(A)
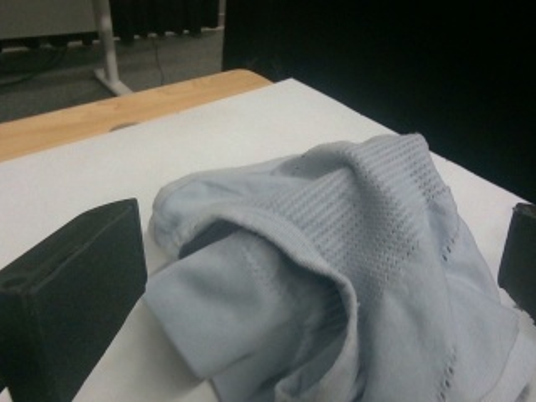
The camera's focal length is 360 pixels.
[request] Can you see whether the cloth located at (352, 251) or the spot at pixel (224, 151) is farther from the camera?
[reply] The spot at pixel (224, 151)
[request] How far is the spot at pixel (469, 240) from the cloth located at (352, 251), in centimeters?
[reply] About 6.0 cm
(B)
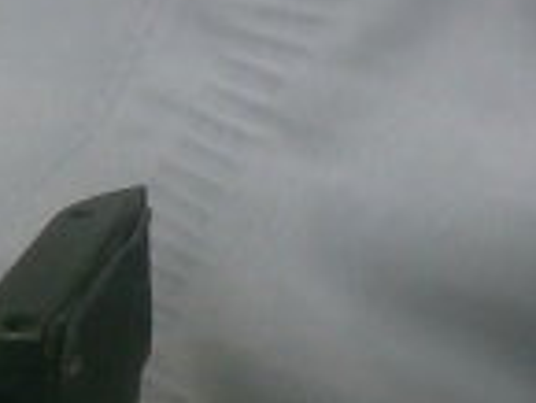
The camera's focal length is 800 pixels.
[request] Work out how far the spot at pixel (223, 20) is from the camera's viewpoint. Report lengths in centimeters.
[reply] About 14.8 cm
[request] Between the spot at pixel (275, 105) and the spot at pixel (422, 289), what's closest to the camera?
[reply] The spot at pixel (422, 289)
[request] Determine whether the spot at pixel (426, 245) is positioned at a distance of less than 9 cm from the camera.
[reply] No
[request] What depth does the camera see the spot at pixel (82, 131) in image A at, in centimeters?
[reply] About 39.4 cm
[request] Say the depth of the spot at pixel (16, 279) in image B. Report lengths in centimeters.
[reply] About 7.9 cm
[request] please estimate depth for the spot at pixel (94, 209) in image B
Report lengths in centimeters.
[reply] About 9.5 cm
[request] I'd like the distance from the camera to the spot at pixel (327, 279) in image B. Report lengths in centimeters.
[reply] About 12.6 cm
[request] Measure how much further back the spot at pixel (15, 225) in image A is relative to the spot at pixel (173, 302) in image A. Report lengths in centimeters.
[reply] About 8.5 cm
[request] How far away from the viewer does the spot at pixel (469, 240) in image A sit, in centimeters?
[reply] About 17.7 cm
